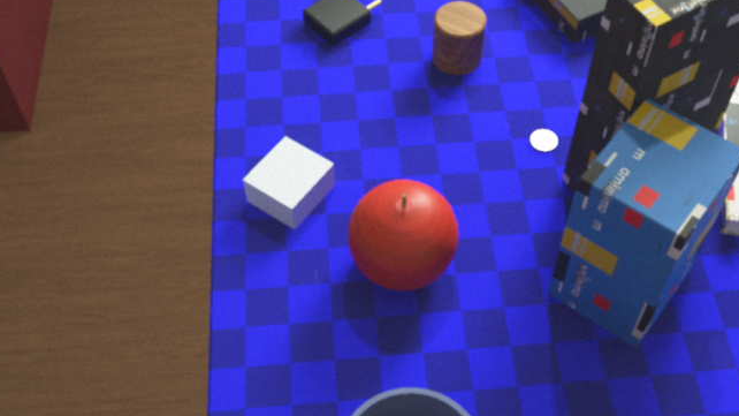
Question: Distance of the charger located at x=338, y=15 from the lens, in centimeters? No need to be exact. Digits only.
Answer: 73

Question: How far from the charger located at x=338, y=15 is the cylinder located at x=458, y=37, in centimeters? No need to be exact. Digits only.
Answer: 10

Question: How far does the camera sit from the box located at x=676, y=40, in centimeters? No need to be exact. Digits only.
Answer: 52

